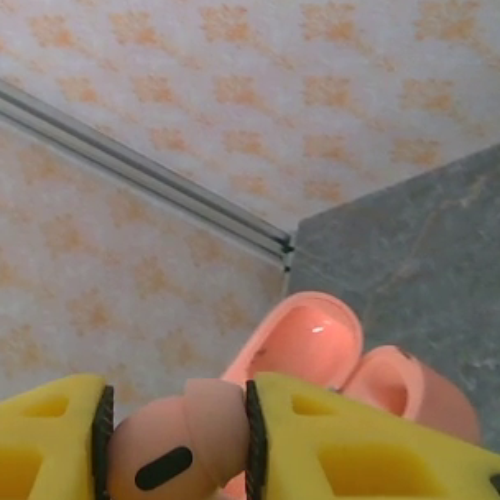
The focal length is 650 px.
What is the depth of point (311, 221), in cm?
84.1
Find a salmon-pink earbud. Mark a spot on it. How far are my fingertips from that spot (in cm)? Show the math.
Where the fingertips would meet: pixel (183, 404), depth ≈ 9.3 cm
Salmon-pink earbud: pixel (180, 448), depth ≈ 8.2 cm
Ahead = object depth − fingertip depth = 8.2 − 9.3 = -1.1 cm
Right of the fingertips ≈ 0.0 cm
Down from the fingertips ≈ 0.1 cm
Straight-line distance = √(ahead² + right² + down²) = √((-1.1)² + 0.0² + 0.1²) = 1.1 cm
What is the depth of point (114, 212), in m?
0.821
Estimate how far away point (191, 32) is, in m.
0.612
